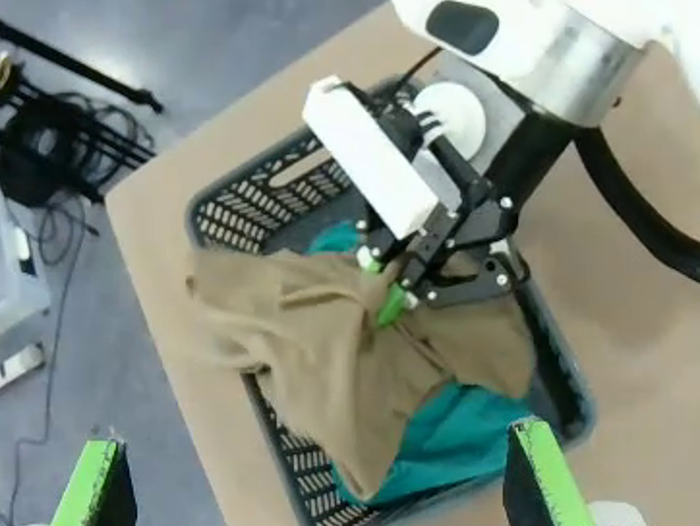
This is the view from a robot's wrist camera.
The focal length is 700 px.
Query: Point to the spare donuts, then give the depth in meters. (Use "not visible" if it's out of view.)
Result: not visible
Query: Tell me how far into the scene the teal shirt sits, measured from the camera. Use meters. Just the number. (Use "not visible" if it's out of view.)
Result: 0.51
